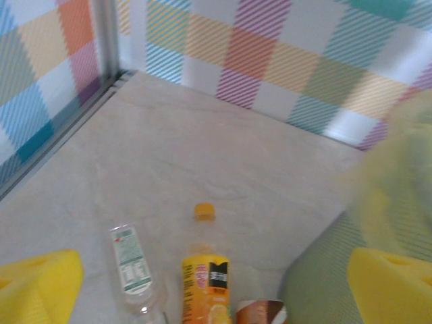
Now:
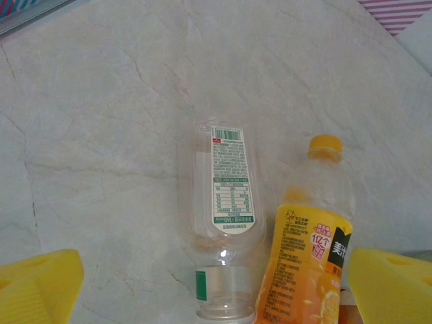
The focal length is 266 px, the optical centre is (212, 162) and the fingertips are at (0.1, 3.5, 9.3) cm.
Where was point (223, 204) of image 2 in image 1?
[128, 277]
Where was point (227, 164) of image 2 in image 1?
[127, 252]
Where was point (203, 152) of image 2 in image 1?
[114, 250]
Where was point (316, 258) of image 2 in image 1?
[200, 287]
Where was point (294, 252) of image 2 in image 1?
[189, 289]
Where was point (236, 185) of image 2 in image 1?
[135, 262]
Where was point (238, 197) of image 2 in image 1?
[138, 269]
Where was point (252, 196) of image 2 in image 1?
[147, 265]
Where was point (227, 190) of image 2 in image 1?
[130, 267]
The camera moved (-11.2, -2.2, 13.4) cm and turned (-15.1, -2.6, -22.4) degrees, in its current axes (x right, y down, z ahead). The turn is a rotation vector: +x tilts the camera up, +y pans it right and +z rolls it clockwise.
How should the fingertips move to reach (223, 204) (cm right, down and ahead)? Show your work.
In image 1: (128, 277)
Lens distortion: small
Corrected for the turn = (128, 277) rotated by (15.1, 2.6, 22.4) degrees = (124, 167)
Disparity in x = 124 - 223 = -99 px
Pixels from centre = 124 - 212 = -88 px
Depth = (focal length × move right - pixels from centre × move ahead) / disparity = (266 × (-11.2) - (-88) × 13.4) / (-99) = (-2979.2 - (-1179.2)) / (-99) = -1800 / (-99) = 18.2 cm
Right of the camera = (x - centre x) × depth / focal length = (223 - 212) × 18.2 / 266 = 0.8 cm
Down from the camera = (y - centre y) × depth / focal length = (204 - 162) × 18.2 / 266 = 2.9 cm
Offset = (right, down, depth) - fingertips = (0.8, 2.9, 18.2) - (0.1, 3.5, 9.3) = (0.7, -0.6, 8.9) cm
Would the fingertips close on that exact spot? no
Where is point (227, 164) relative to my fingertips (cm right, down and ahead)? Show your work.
In image 1: (127, 252)
Lens distortion: small
Corrected for the turn = (127, 252) rotated by (15.1, 2.6, 22.4) degrees = (129, 145)
Disparity in x = 129 - 227 = -98 px
Pixels from centre = 129 - 212 = -83 px
Depth = (focal length × move right - pixels from centre × move ahead) / disparity = (266 × (-11.2) - (-83) × 13.4) / (-98) = (-2979.2 - (-1112.2)) / (-98) = -1867 / (-98) = 19.1 cm
Right of the camera = (x - centre x) × depth / focal length = (227 - 212) × 19.1 / 266 = 1.1 cm
Down from the camera = (y - centre y) × depth / focal length = (164 - 162) × 19.1 / 266 = 0.1 cm
Offset = (right, down, depth) - fingertips = (1.1, 0.1, 19.1) - (0.1, 3.5, 9.3) = (1.0, -3.4, 9.8) cm
Would the fingertips close on that exact spot? no
